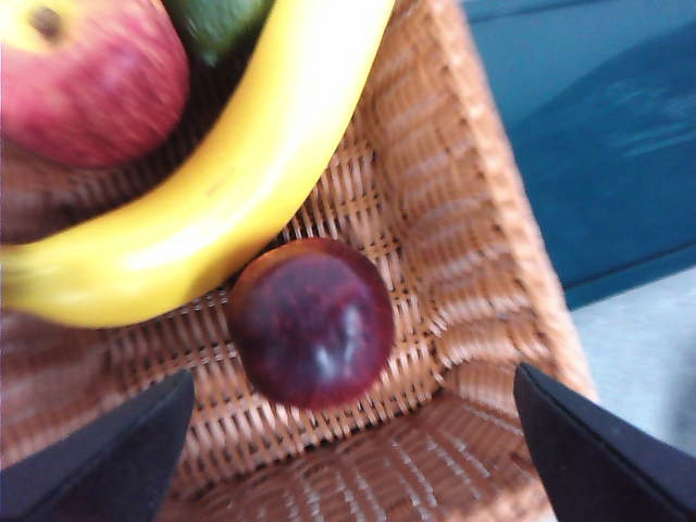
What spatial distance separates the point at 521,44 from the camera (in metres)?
0.260

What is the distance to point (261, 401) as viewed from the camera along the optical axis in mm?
208

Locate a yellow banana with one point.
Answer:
(208, 208)

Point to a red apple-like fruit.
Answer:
(92, 82)

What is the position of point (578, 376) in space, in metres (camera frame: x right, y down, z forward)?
(0.078, 0.041, 0.175)

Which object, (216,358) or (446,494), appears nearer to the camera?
(446,494)

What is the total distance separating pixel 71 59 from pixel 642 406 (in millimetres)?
283

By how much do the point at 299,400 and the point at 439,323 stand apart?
0.081 meters

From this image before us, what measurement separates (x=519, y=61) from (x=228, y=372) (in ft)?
0.692

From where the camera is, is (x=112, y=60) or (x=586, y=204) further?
(x=586, y=204)

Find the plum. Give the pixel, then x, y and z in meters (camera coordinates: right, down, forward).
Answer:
(312, 322), at (-0.014, 0.019, 0.153)

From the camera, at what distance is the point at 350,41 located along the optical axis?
0.571 feet

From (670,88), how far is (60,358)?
32.3 centimetres

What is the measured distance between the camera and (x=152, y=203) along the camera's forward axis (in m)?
0.168

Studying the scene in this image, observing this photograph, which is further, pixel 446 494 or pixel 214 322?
pixel 214 322

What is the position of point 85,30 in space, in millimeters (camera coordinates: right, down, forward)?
(-81, -69, 148)

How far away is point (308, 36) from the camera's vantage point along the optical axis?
6.75 inches

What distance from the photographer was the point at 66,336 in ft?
0.593

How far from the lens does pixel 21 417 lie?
0.503 ft

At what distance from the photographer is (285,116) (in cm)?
17.2
